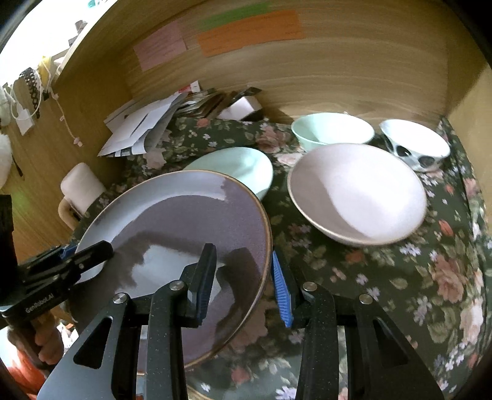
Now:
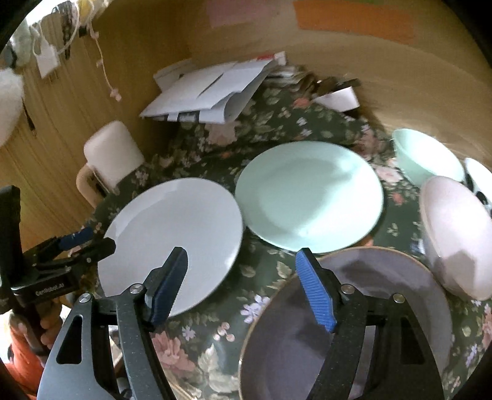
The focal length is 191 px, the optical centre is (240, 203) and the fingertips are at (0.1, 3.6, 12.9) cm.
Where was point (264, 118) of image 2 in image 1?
[179, 141]
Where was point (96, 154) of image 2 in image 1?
[70, 190]
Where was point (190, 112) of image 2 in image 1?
[126, 149]
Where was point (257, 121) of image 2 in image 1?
[175, 144]
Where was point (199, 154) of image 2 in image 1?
[144, 177]
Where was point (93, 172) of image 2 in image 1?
[69, 203]
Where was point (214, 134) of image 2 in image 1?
[150, 161]
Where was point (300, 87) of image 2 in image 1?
[204, 109]
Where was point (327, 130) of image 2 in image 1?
[229, 138]
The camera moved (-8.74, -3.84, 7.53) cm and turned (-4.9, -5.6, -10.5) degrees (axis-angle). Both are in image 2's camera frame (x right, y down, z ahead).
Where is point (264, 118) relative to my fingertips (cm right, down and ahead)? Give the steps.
In image 1: (179, 141)
Lens distortion: too large to triangulate
Depth ≈ 24.3 cm
Right of the camera ≈ 3.2 cm
Down from the camera ≈ -11.9 cm
From the fingertips = (right, down, depth) - fingertips = (3.2, -11.9, 24.3) - (0.1, 3.6, 12.9) = (3.1, -15.5, 11.4) cm
Would closing now pinch that exact spot? no
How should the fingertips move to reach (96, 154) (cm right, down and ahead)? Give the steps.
In image 1: (70, 190)
Lens distortion: too large to triangulate
Depth ≈ 20.4 cm
Right of the camera ≈ -20.4 cm
Down from the camera ≈ -6.9 cm
From the fingertips = (right, down, depth) - fingertips = (-20.4, -6.9, 20.4) - (0.1, 3.6, 12.9) = (-20.5, -10.5, 7.5) cm
Would closing now pinch that exact spot? no
